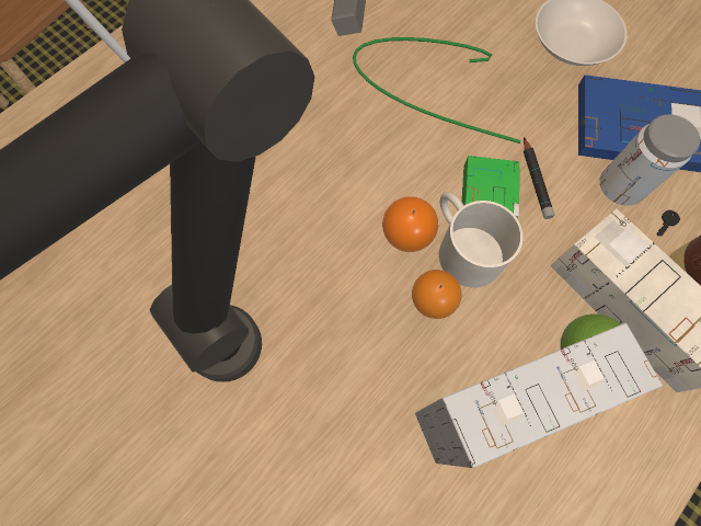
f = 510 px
1. In this image, is the bowl at (581, 31) over 36 cm away from the camera?
A. No B. Yes
B
2. If I'm looking through this camera, how far away is the mug at (478, 240)?
A. 67.0 cm B. 107.2 cm
A
3. Find the distance between the jar at (650, 159) and the surface at (599, 81).
A. 19.9 cm B. 13.5 cm
A
